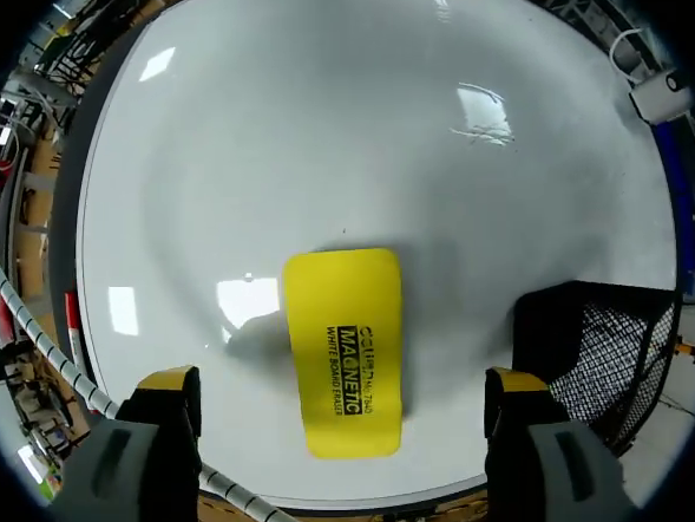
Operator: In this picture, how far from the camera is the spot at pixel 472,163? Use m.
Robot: 0.128 m from the camera.
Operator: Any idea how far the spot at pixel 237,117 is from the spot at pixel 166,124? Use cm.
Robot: The distance is about 6.7 cm.
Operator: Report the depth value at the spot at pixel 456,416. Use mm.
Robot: Roughly 128 mm from the viewpoint.
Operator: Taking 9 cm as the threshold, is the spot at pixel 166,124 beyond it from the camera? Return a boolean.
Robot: True
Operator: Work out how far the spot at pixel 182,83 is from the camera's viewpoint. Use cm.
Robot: Around 13.1 cm.
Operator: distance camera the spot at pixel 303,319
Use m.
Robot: Somewhere near 0.101 m.
